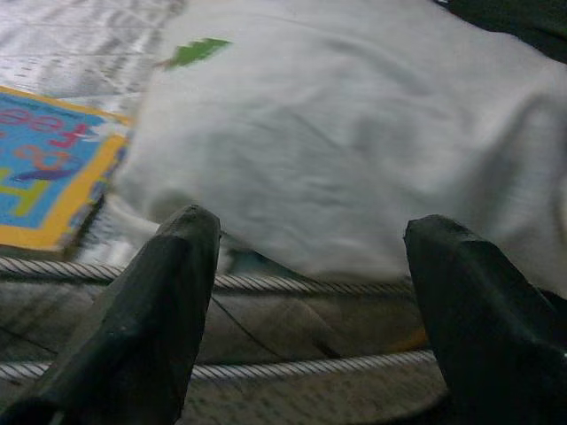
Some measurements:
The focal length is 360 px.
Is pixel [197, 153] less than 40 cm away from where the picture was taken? Yes
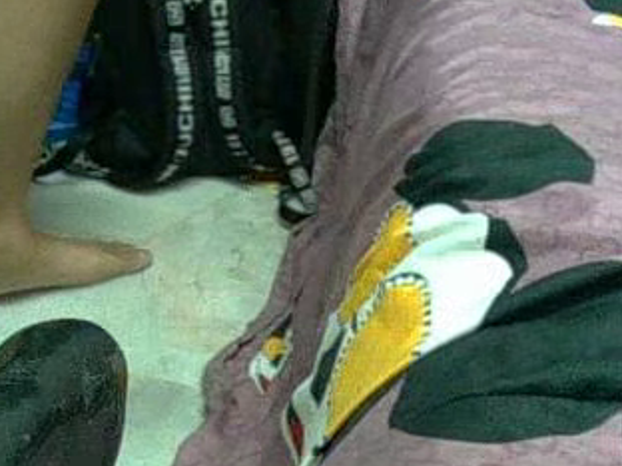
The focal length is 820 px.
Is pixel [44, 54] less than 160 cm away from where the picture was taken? Yes
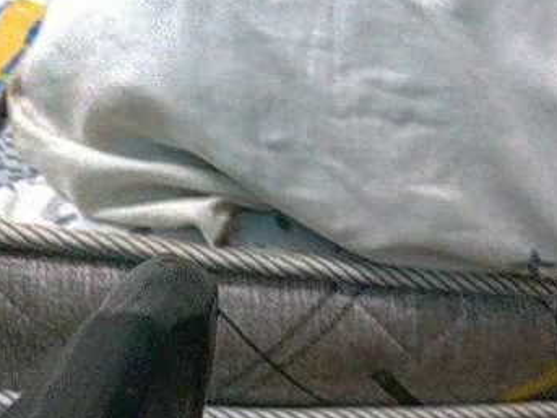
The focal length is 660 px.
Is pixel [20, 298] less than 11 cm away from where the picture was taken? No
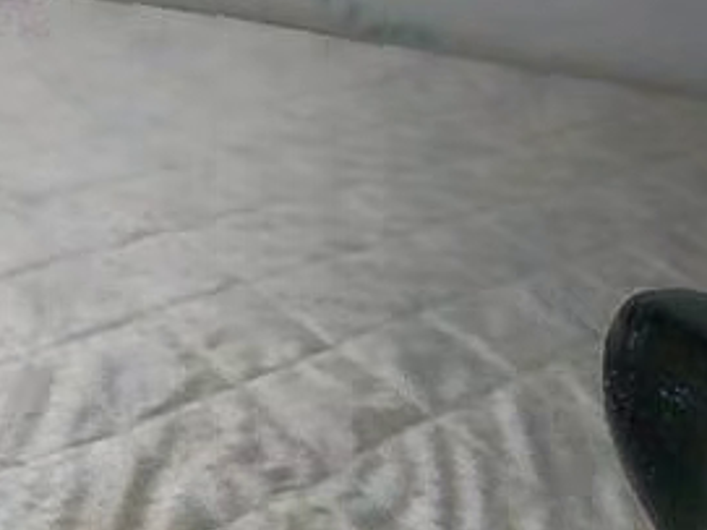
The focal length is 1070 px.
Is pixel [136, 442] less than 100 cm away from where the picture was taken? Yes
